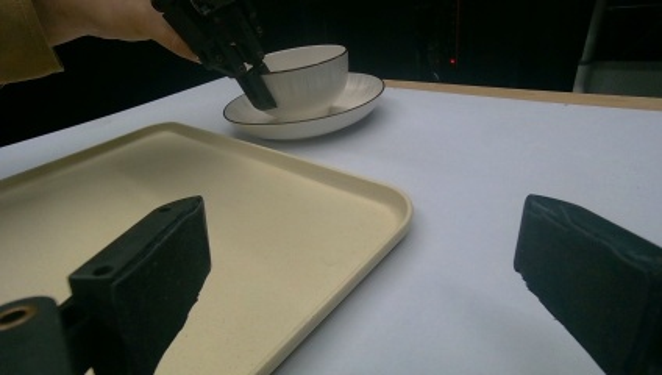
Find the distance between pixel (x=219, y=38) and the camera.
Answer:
About 12.1in.
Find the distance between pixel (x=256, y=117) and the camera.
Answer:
About 15.3in.
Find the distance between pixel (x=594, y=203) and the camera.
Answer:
About 7.8in.
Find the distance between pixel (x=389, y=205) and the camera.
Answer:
About 8.6in.
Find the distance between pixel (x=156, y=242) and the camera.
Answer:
About 2.6in.
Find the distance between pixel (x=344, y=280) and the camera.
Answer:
About 6.3in.
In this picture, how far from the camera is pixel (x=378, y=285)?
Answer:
About 6.7in.
